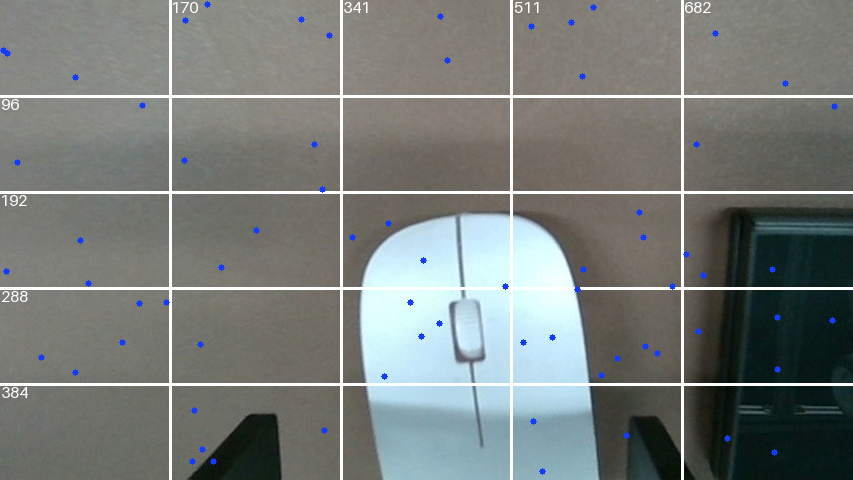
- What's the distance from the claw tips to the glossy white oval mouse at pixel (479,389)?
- approx. 3.1cm
